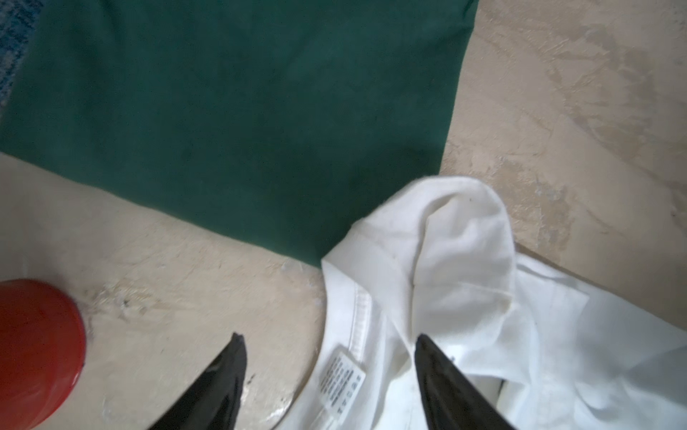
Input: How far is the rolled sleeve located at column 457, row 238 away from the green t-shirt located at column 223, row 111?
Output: They're about 0.167m apart.
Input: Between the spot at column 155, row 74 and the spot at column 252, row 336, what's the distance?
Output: Roughly 0.182m in a straight line.
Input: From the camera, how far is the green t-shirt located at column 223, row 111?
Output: Approximately 0.163m.
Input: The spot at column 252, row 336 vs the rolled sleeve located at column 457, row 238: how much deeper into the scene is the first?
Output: Roughly 0.034m.
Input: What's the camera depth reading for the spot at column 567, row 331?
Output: It's roughly 0.185m from the lens.
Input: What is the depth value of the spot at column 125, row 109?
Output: Its depth is about 0.156m.
